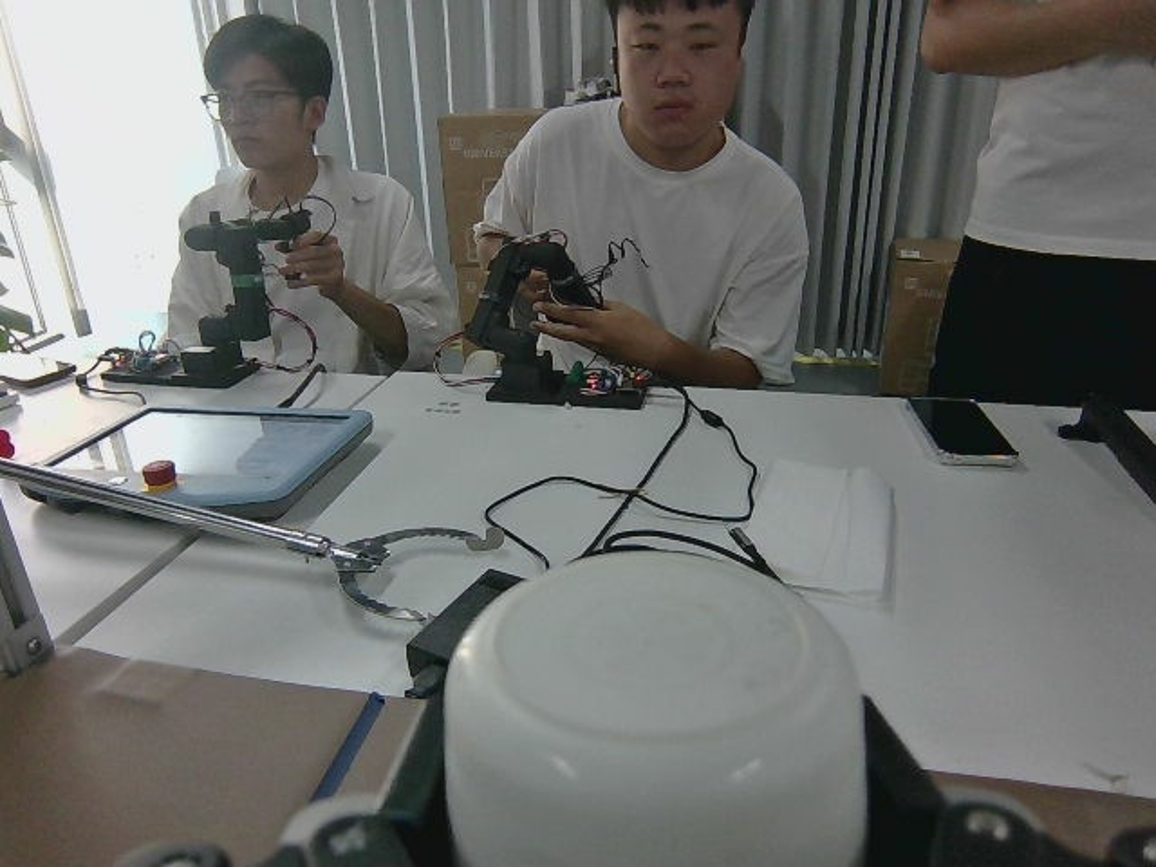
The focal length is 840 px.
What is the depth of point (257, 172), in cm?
145.8
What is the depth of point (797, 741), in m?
0.104
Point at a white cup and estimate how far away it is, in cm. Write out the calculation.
Location: (656, 708)
Endpoints: (447, 709), (860, 709)
Apparent size = 860 - 447 = 413 px
Actual size ≈ 5.7 cm
Depth = focal length · actual size / apparent size = 840 · 5.7 / 413 = 11.6 cm
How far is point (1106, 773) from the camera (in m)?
0.501
